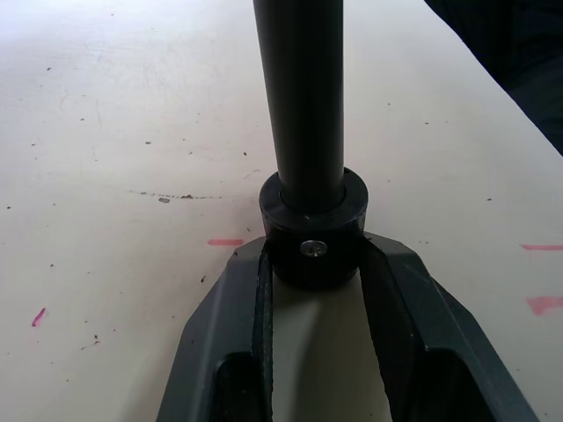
Tell me which of pixel (337, 54) and pixel (157, 331) sits nearer to the lens.
pixel (337, 54)
From where this photo was taken, how far away is pixel (215, 206) (inches)? Number only.
4.9
I'm wondering how far pixel (215, 206) is from pixel (150, 83). Answer in inches. Number only.
4.2
Which is the more faraway one, pixel (310, 229) or pixel (150, 83)?
pixel (150, 83)
whats closer to the camera pixel (283, 296) or pixel (192, 58)
pixel (283, 296)
How much is the distance from pixel (283, 296) to pixel (310, 229) (inches)? Number only.
1.2
